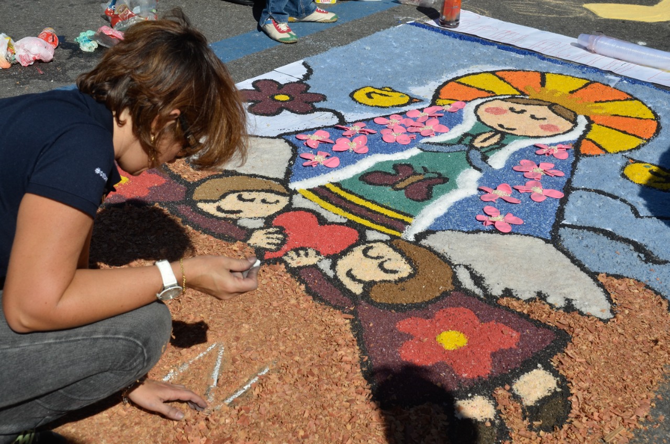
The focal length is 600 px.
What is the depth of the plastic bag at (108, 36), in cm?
487.1
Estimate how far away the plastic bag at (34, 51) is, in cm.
450.4
